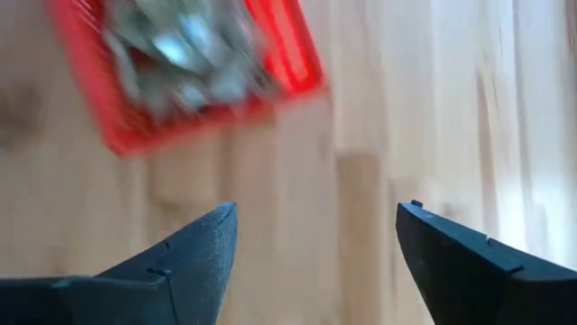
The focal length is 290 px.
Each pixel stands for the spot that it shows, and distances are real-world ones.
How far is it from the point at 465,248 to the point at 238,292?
0.164 m

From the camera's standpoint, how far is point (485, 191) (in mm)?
251

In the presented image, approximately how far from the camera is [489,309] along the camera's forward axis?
0.207 feet

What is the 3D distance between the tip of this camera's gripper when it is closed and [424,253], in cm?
3.7

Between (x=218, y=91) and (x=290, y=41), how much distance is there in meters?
0.053

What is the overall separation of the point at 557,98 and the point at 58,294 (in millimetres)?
381

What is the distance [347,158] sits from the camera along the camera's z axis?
0.728 feet

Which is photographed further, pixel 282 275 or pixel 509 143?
pixel 509 143

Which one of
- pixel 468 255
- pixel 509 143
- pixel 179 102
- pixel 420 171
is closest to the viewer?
pixel 468 255

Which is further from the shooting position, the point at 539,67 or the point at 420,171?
the point at 539,67

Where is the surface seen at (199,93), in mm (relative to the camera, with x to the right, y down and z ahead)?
(-52, -40, 167)

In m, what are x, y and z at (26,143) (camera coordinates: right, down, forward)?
(-0.159, -0.012, 0.173)

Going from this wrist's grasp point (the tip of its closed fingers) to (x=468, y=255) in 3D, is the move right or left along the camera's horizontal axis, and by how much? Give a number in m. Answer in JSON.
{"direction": "right", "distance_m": 0.031}

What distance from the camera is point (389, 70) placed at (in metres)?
0.235

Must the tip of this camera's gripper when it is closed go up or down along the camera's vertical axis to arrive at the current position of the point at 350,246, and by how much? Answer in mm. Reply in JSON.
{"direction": "down", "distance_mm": 43}

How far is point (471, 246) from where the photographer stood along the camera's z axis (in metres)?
0.070

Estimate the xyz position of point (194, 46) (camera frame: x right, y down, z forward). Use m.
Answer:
(-0.056, -0.067, 0.168)

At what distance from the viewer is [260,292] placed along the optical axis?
201 millimetres

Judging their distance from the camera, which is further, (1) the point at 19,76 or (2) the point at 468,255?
(1) the point at 19,76

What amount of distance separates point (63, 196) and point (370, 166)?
0.206 meters

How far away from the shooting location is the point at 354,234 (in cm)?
22.0

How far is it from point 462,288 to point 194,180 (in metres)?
0.165

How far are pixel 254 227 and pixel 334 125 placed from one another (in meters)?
0.095

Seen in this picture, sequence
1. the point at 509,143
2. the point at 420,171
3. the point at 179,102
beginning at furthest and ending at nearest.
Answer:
the point at 509,143, the point at 420,171, the point at 179,102

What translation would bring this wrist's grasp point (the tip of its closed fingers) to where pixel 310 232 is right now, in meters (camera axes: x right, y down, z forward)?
(0.003, 0.031, 0.103)

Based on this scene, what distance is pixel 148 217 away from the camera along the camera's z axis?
0.613 ft

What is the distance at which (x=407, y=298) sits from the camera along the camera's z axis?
22.8 centimetres
